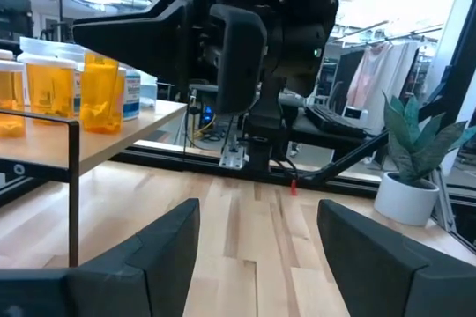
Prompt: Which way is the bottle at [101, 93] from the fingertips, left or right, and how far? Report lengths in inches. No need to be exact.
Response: Left 6 in.

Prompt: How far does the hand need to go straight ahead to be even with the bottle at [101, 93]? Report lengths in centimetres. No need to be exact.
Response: 20 cm.

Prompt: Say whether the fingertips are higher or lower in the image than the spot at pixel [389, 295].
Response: Higher.

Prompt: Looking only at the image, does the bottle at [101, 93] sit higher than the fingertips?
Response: Yes.

